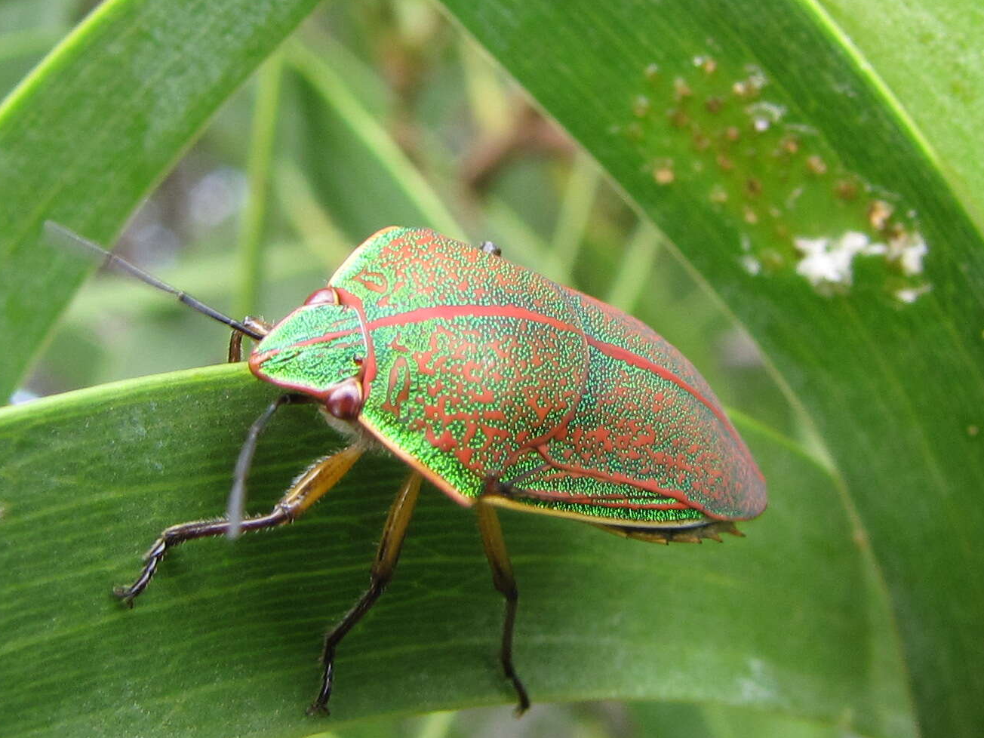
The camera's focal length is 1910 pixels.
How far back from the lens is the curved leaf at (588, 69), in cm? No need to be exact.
The depth is 6 cm.
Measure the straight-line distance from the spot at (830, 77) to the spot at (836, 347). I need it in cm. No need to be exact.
Straight line: 1 cm.
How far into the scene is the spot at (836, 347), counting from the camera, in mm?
The camera is 61 mm from the spot at (836, 347).
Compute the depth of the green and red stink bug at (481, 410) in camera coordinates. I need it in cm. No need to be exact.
7 cm or so.
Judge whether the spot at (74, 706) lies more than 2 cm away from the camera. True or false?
True.
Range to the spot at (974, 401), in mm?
Roughly 61 mm.
